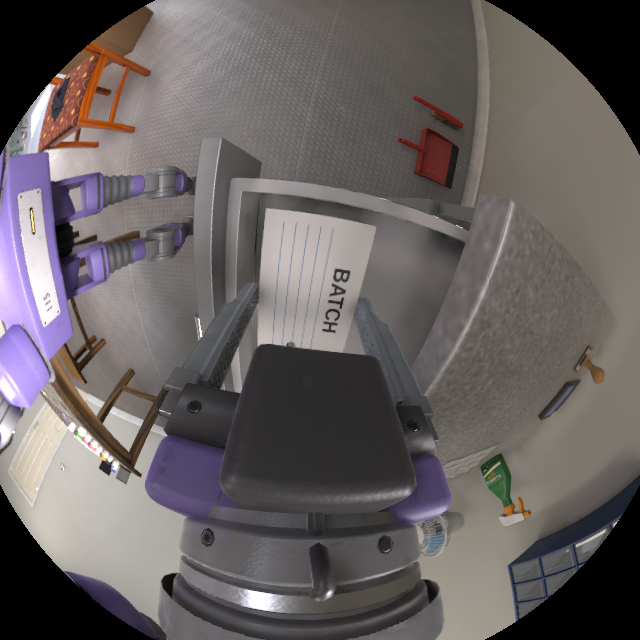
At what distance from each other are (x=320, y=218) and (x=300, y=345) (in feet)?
0.348

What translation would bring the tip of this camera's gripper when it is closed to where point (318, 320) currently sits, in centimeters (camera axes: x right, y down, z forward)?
(0.8, 1.6, 0.7)

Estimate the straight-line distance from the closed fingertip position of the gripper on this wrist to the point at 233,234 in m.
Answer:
0.090

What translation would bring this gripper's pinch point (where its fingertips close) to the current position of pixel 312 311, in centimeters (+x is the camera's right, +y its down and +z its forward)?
(0.4, 0.9, 0.3)

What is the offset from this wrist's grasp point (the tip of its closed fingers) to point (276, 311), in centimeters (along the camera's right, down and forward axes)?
(-2.5, 0.9, 0.2)

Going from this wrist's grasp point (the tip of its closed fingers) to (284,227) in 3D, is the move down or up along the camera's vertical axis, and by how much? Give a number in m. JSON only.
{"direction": "up", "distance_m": 0.046}

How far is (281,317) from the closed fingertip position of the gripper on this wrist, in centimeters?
2.6

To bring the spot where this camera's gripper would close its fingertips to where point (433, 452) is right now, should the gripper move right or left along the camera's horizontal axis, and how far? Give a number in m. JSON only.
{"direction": "right", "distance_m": 0.044}

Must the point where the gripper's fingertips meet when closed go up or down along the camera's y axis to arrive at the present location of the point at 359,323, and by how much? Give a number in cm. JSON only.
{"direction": "down", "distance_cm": 1.9}

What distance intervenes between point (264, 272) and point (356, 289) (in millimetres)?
70

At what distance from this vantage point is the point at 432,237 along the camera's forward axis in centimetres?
24.1

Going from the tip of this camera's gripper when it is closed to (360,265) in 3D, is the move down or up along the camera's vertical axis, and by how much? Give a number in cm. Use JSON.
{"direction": "up", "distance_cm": 2.3}

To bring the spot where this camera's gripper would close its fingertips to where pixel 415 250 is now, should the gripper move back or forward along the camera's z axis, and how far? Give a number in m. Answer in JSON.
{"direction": "forward", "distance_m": 0.084}

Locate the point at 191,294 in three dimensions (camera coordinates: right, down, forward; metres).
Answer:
(-0.709, -0.141, 1.049)

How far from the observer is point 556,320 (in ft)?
0.473

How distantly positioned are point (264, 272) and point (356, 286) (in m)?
0.069

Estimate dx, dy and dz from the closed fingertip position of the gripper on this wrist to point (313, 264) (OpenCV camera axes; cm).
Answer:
(0.5, -2.3, -1.7)

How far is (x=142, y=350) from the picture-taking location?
125.7 cm

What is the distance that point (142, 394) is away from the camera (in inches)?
48.23

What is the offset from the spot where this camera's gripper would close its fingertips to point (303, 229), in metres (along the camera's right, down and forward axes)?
(-0.002, -0.045, -0.030)
